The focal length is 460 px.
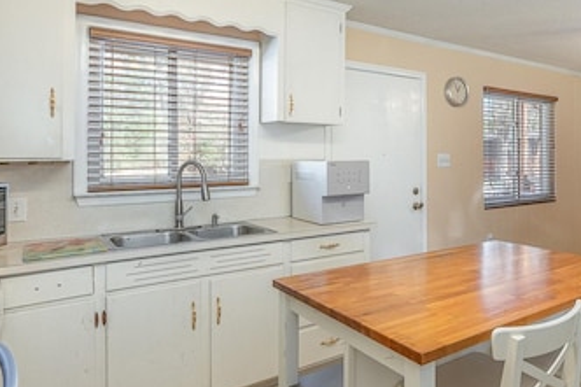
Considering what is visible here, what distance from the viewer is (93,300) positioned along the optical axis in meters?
2.30

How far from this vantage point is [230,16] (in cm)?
275

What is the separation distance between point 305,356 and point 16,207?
5.56 ft

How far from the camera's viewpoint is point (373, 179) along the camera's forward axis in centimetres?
362

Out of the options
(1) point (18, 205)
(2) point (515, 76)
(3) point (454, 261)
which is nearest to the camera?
(3) point (454, 261)

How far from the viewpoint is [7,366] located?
1.31 meters

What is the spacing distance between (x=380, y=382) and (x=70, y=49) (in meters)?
2.07

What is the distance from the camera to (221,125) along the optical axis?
3.15m

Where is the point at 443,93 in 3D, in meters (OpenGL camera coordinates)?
(1.39, 0.90, -3.92)

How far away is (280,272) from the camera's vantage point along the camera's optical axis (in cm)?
271

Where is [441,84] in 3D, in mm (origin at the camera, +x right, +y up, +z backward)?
(1371, 980, -3911)

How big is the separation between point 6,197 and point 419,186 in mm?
2751

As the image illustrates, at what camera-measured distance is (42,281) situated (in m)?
2.20

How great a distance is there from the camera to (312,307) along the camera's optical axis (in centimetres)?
149

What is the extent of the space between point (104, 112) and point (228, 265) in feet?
3.66

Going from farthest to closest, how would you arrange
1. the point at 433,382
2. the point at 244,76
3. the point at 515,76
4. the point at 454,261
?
1. the point at 515,76
2. the point at 244,76
3. the point at 454,261
4. the point at 433,382

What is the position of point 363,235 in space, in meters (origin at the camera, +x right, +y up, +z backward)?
(0.49, -0.27, -2.94)

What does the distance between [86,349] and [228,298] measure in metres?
0.64

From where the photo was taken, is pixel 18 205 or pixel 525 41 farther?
pixel 525 41

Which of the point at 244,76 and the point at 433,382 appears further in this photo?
the point at 244,76

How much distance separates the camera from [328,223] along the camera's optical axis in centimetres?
294

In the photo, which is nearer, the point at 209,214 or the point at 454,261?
the point at 454,261

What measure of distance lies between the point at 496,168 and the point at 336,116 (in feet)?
7.01
